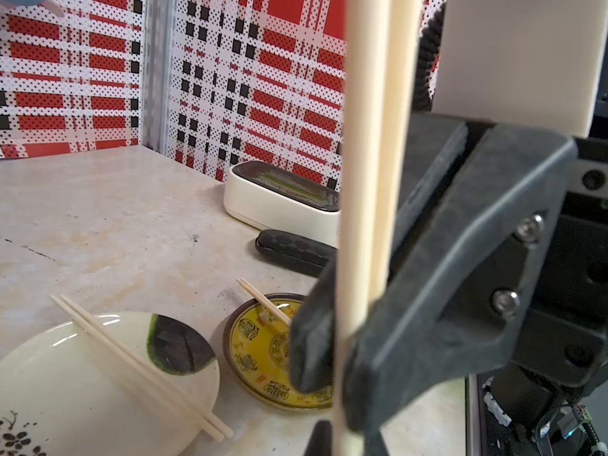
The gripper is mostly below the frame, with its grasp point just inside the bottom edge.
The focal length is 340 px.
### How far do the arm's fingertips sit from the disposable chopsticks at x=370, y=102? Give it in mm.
84 millimeters.

